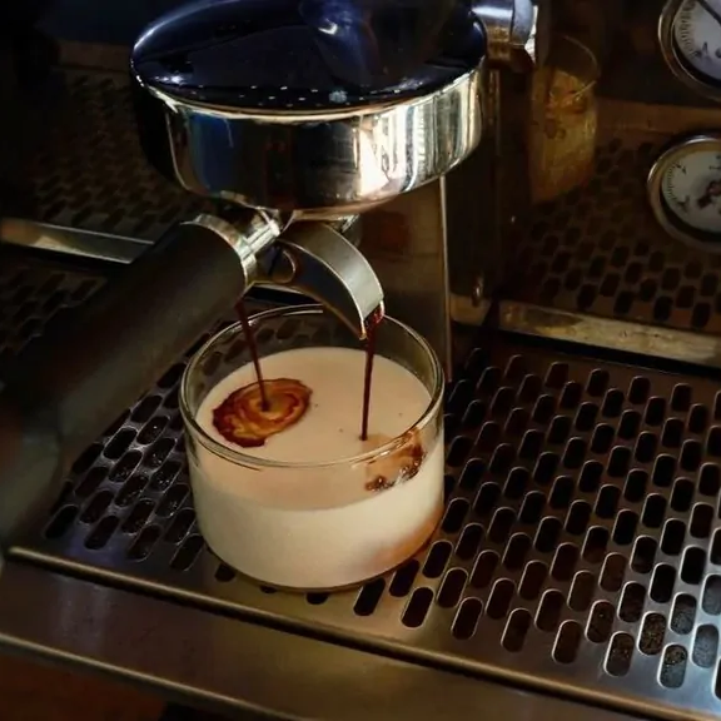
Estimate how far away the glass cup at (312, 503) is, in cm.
45.6
